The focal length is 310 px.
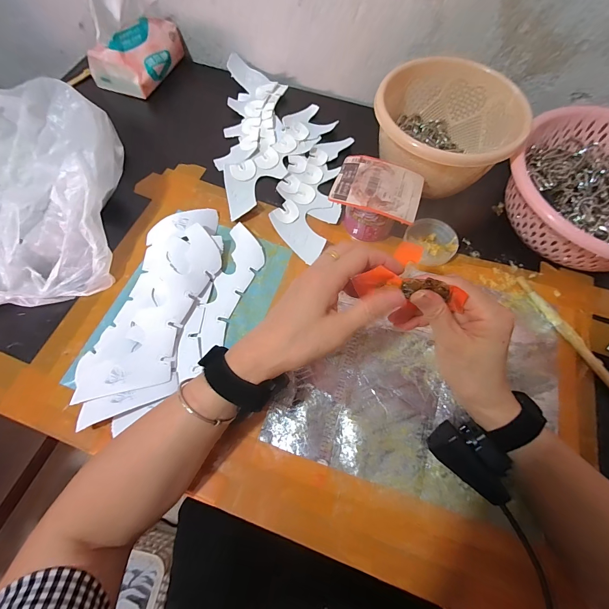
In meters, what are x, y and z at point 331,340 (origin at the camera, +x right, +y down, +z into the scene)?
(0.021, 0.027, 0.239)

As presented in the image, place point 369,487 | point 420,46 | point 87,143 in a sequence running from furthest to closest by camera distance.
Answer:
point 420,46 > point 87,143 > point 369,487

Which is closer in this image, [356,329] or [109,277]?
[356,329]

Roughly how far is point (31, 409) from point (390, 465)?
0.368m

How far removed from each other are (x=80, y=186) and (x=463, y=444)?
1.485 ft

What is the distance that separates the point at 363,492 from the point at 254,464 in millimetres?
108

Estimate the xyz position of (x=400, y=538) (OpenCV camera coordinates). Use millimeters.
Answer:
(87, 214, 285)

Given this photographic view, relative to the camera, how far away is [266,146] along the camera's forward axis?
45.8 centimetres

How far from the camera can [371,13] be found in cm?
41.2

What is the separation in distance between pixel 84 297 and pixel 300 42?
47.3 cm

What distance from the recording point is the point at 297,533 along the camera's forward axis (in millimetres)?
283

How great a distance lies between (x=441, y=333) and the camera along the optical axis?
0.268 m

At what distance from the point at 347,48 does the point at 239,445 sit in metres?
0.550

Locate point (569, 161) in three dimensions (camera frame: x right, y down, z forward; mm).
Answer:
(343, -185, 403)

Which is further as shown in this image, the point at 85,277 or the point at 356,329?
the point at 85,277

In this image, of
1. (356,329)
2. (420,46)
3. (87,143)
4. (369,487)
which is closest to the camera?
(356,329)

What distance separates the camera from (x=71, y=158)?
0.328 m

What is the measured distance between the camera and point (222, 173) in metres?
0.436

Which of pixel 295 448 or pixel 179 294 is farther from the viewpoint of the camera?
pixel 179 294

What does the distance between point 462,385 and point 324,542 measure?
187 mm

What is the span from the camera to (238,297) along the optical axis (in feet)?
1.208

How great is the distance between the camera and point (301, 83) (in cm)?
52.6

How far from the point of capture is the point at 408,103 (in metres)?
0.435
